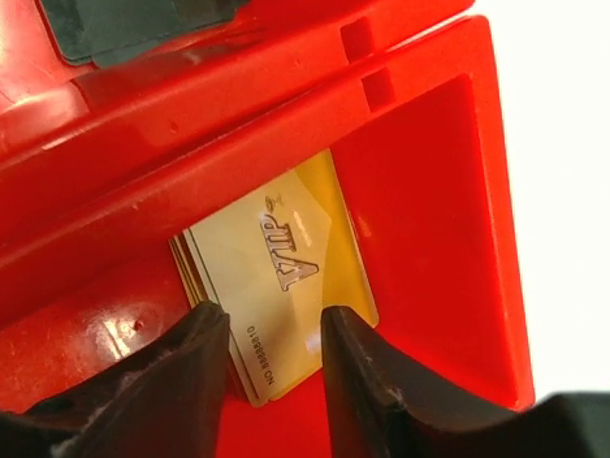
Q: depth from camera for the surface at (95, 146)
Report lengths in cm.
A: 7.1 centimetres
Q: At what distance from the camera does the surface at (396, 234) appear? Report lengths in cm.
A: 15.5 centimetres
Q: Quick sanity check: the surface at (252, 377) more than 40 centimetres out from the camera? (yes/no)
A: no
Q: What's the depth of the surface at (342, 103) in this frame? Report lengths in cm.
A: 9.2 centimetres
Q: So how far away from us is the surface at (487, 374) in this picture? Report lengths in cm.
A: 15.0 centimetres
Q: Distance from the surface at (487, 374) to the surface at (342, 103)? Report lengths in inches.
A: 3.9 inches
